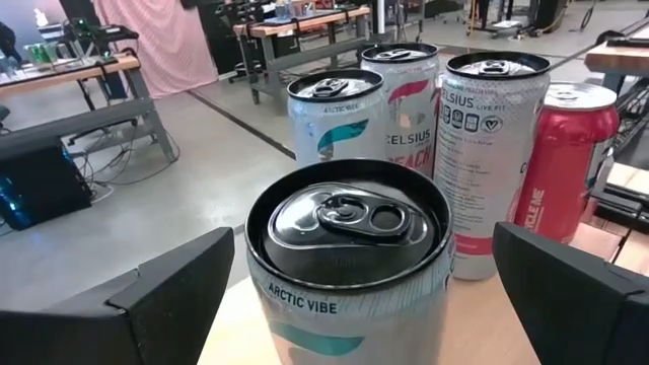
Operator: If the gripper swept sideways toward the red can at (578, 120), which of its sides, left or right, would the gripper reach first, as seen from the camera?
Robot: left
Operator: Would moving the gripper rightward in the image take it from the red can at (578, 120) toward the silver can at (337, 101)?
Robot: no
